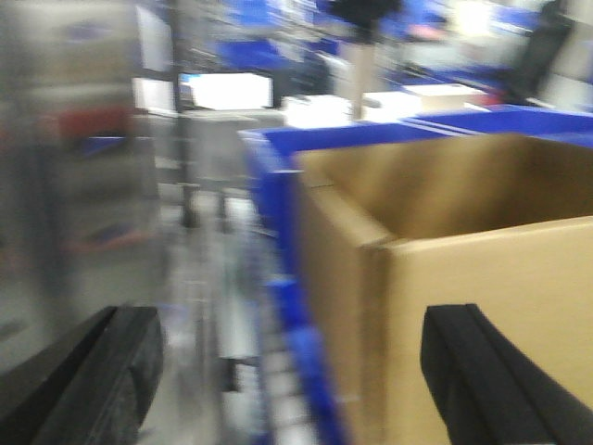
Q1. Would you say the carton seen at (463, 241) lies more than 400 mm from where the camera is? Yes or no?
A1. no

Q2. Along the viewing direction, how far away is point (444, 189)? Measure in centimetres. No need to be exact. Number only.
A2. 56

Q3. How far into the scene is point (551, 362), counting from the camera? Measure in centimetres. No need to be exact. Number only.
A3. 28

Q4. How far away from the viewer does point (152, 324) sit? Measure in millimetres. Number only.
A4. 103

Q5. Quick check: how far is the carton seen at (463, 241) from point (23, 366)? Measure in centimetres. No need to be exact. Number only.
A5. 21

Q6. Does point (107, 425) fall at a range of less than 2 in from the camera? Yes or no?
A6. no

